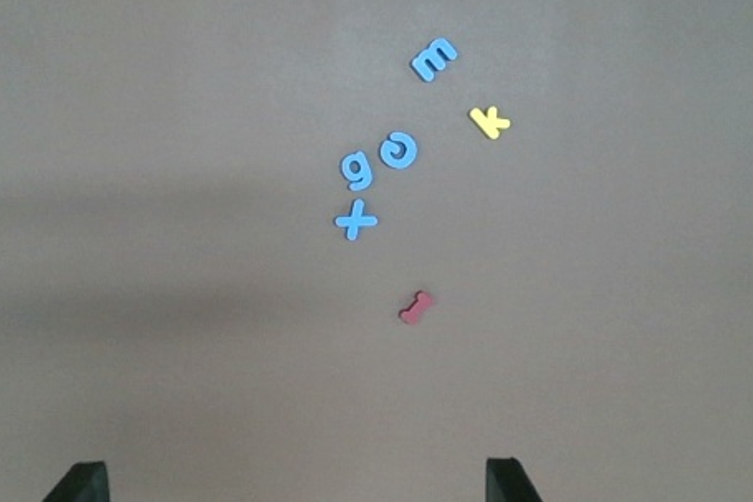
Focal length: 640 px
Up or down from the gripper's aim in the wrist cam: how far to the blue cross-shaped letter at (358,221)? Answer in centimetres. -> 2.4 up
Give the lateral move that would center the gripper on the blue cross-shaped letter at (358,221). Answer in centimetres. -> 3.0 to the right
